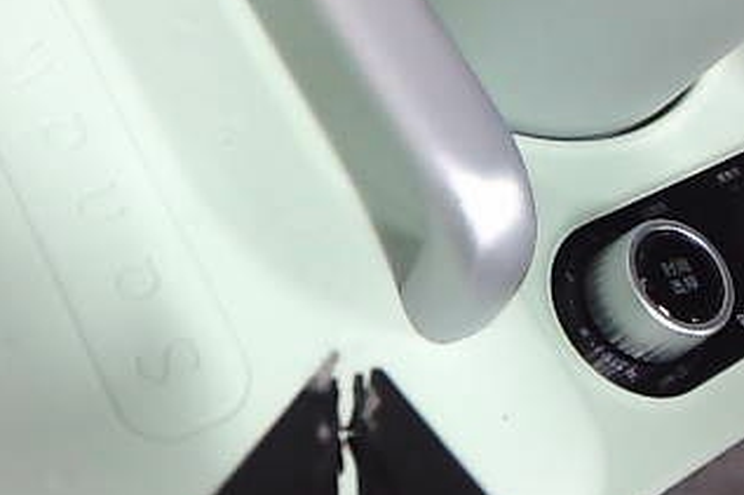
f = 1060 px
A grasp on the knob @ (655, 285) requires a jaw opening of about 0.039 m.
